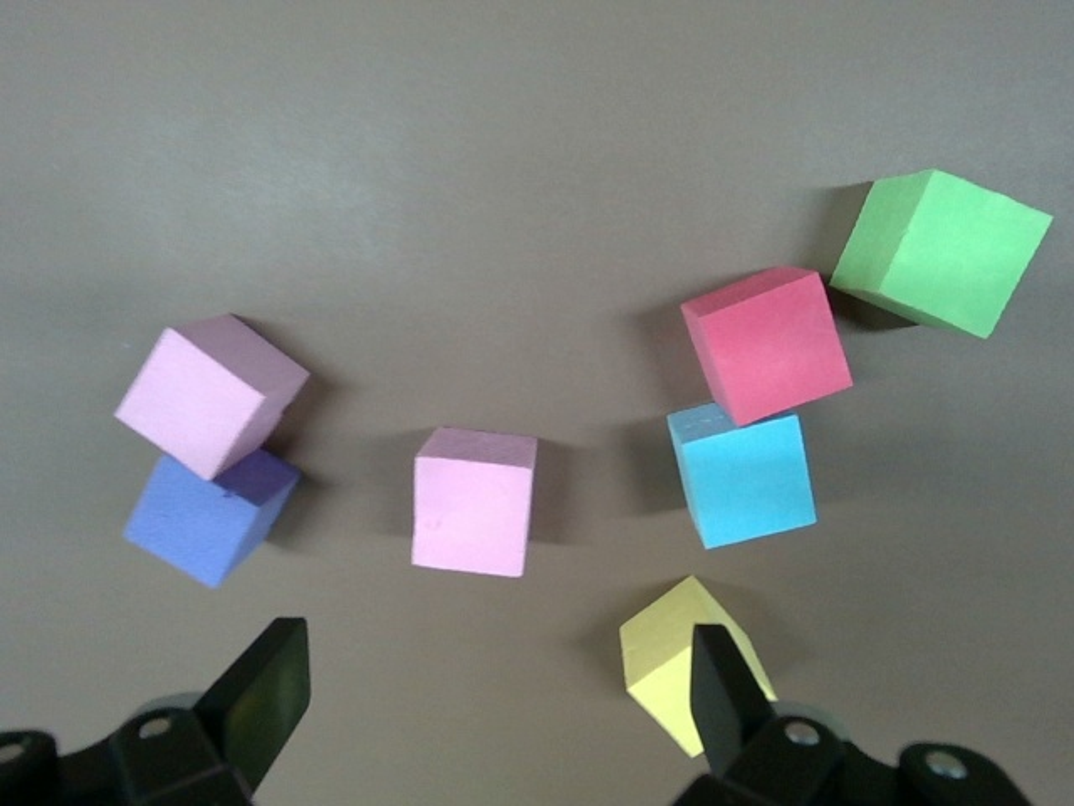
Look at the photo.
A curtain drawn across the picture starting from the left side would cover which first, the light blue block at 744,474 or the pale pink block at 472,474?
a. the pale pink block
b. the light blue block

a. the pale pink block

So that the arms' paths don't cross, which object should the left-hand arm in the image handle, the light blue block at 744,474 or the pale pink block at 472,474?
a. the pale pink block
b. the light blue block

a. the pale pink block

